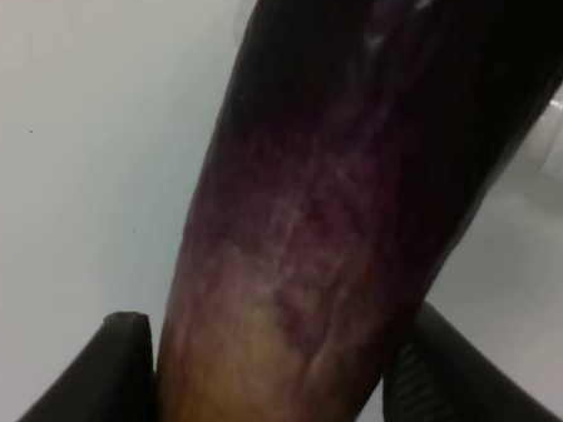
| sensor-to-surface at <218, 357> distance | 0.096 metres |
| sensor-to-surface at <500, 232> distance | 0.324 metres |
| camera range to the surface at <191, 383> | 0.100 metres |
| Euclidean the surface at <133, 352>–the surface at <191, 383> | 0.010 metres |
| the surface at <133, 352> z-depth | 0.105 metres |
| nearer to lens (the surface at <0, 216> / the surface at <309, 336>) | The surface at <309, 336> |
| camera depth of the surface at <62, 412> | 0.090 metres |
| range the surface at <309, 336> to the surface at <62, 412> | 0.030 metres |
